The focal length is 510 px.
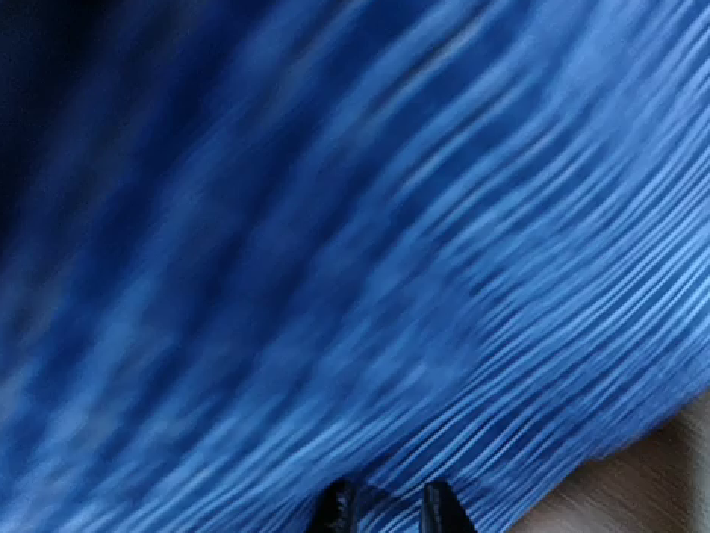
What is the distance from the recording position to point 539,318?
85 millimetres

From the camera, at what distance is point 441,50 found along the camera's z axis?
5.8 cm

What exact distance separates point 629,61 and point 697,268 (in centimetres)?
5.0

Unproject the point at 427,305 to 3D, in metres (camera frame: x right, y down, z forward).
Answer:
(0.011, 0.006, 0.077)

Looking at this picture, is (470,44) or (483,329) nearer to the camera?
(470,44)

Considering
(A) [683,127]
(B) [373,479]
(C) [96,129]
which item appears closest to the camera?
(C) [96,129]

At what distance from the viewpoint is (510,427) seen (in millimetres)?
99

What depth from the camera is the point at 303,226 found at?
65 millimetres

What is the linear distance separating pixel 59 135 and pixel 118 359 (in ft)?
0.103

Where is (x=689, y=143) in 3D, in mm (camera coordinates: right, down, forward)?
(58, -21, 74)

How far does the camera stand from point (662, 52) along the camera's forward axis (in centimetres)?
6.5

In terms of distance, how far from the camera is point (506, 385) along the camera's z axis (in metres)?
0.091

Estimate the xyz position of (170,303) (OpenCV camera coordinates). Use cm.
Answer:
(-2.4, 0.5, 6.5)

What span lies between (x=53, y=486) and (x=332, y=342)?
5.4cm

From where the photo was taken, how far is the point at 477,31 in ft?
0.191

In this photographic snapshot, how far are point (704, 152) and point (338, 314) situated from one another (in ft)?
0.231

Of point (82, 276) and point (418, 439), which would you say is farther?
point (418, 439)

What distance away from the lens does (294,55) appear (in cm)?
5.5

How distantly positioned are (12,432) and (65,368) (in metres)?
0.016

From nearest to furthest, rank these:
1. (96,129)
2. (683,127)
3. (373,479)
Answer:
(96,129)
(683,127)
(373,479)

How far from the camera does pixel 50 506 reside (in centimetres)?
7.2

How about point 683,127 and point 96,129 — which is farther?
point 683,127

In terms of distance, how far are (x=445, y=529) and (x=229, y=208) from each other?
2.32 inches
